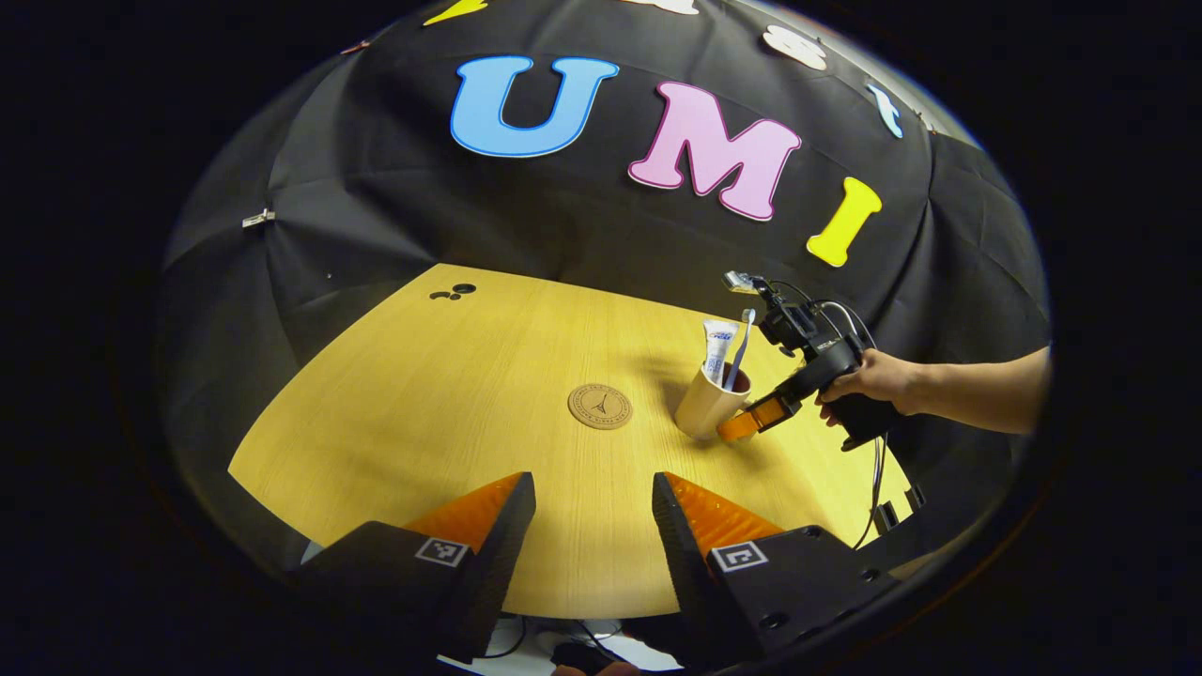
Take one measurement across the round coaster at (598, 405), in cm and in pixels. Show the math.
True size ≈ 8.8 cm
Edges: (572, 392), (627, 420)
Size in pixels = sqrt((627 - 572)^2 + (420 - 392)^2) = 62 px
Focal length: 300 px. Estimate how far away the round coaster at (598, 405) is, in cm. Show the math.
Distance from the camera = focal length * true size / size in pixels = 300 * 8.8 / 62 = 42.6 cm
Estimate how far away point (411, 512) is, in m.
0.206
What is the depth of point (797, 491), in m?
0.331
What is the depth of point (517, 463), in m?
0.299
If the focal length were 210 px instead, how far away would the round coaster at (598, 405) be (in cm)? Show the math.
Distance from the camera = focal length * true size / size in pixels = 210 * 8.8 / 62 = 29.8 cm
